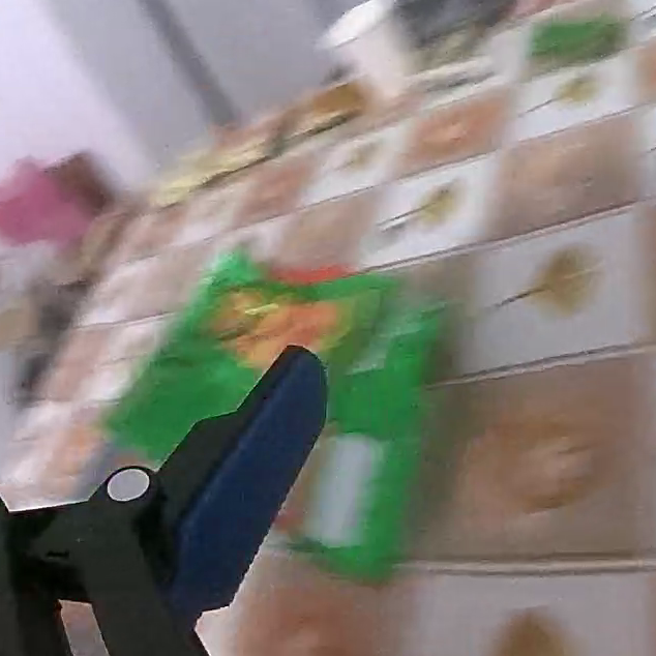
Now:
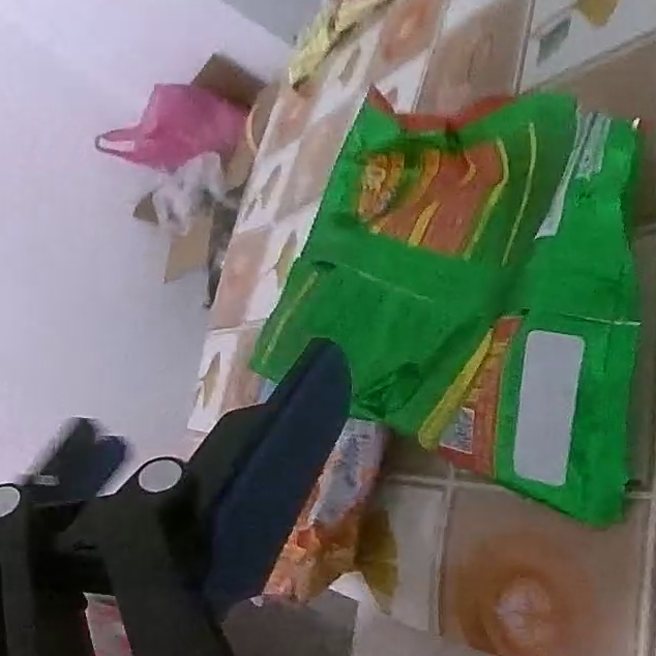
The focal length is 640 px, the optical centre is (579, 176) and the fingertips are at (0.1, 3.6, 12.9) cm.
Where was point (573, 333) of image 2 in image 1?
[369, 445]
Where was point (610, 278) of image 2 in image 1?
[404, 411]
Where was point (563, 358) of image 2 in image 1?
[361, 461]
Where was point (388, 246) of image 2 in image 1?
[230, 360]
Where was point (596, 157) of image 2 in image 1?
[408, 325]
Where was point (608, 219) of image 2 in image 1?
[410, 370]
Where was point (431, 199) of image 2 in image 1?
[274, 332]
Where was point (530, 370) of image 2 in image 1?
[336, 466]
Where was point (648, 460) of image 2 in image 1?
[415, 540]
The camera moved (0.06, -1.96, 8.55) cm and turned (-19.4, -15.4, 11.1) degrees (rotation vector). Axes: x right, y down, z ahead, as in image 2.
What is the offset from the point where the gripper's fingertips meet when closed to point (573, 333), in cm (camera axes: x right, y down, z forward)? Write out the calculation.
In image 1: (369, 445)
Lens distortion: too large to triangulate
Depth by eye ≈ 19.5 cm
Right of the camera = (x - centre x) · depth / focal length = (573 - 579) · 19.5 / 640 = -0.2 cm
Down from the camera = (y - centre y) · depth / focal length = (333 - 176) · 19.5 / 640 = 4.8 cm
Offset = (right, down, depth) - fingertips = (-0.2, 4.8, 19.5) - (0.1, 3.6, 12.9) = (-0.3, 1.2, 6.6) cm
Is that point where the fingertips would close? no
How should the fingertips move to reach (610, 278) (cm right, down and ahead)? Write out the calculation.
In image 1: (404, 411)
Lens distortion: too large to triangulate
Depth by eye ≈ 19.5 cm
Right of the camera = (x - centre x) · depth / focal length = (610 - 579) · 19.5 / 640 = 0.9 cm
Down from the camera = (y - centre y) · depth / focal length = (278 - 176) · 19.5 / 640 = 3.1 cm
Offset = (right, down, depth) - fingertips = (0.9, 3.1, 19.5) - (0.1, 3.6, 12.9) = (0.8, -0.5, 6.6) cm
Is that point where the fingertips would close? no
